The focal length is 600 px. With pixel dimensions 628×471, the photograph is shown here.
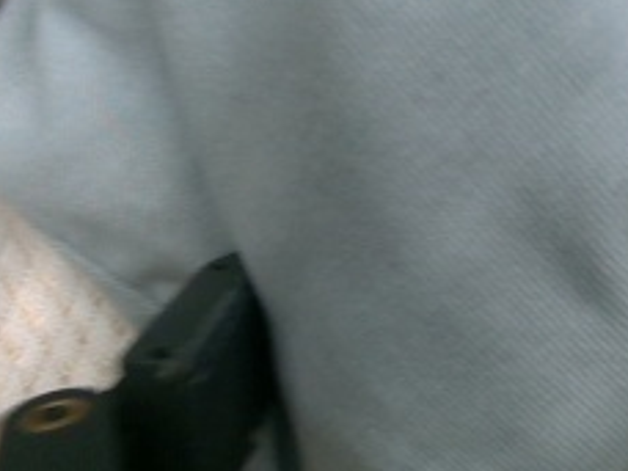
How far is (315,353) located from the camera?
0.251 feet

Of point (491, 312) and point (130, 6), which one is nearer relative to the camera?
point (491, 312)

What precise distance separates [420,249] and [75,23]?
0.068 metres

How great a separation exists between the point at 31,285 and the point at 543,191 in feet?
0.327

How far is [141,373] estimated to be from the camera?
0.221ft

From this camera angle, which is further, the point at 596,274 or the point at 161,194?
the point at 161,194

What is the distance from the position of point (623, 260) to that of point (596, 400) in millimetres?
17

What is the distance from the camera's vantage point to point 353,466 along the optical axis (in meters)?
0.073

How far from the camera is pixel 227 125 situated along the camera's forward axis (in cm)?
8.1

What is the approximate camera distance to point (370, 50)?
0.222 feet

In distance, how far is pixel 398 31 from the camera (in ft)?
0.218

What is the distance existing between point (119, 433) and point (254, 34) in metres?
0.048

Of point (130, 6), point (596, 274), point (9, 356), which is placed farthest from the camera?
point (9, 356)

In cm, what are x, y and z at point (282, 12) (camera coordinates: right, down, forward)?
(-0.3, -2.6, 7.3)

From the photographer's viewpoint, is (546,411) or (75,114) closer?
(546,411)

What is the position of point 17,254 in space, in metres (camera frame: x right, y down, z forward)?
(-0.056, 0.004, 0.127)

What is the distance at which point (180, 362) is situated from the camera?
6.8 centimetres

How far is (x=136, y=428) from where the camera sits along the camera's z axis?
0.221ft

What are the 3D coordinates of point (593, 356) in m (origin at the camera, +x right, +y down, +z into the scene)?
(0.032, 0.014, 0.064)

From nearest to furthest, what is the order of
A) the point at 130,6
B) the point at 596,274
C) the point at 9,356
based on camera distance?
the point at 596,274 → the point at 130,6 → the point at 9,356

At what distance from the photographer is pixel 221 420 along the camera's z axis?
0.072m

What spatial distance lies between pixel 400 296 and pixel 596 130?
0.095ft

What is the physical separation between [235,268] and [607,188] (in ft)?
0.166
